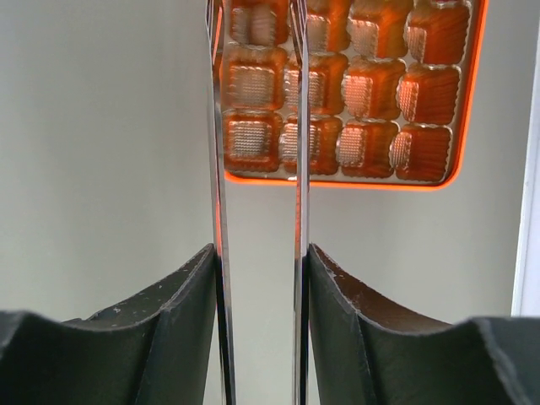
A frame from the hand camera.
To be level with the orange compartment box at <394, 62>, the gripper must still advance 151 millimetres.
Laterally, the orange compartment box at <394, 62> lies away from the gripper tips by 94 millimetres right.
